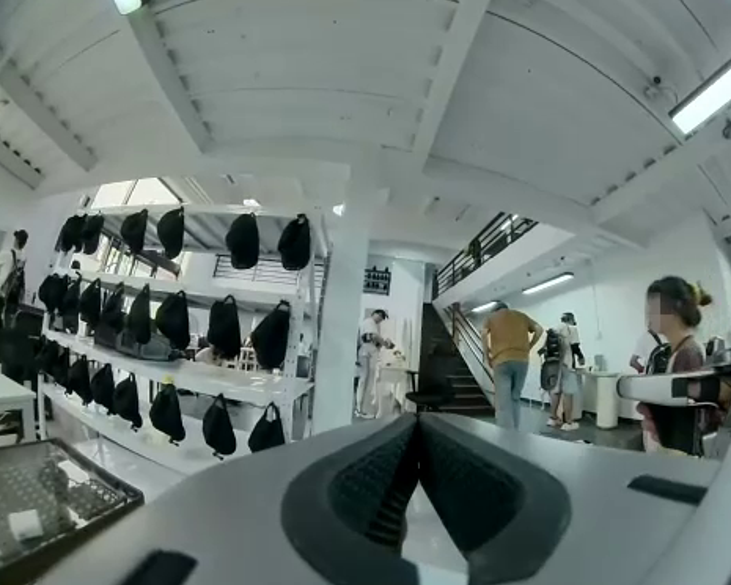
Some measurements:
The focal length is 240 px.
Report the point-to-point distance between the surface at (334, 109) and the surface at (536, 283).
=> roughly 4.30 m
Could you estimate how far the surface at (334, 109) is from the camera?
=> 1.52 m, roughly.
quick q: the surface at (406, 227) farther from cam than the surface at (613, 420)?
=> yes
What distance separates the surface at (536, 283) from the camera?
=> Depth: 3.76 m.
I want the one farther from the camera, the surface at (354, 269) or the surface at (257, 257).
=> My answer is the surface at (354, 269).
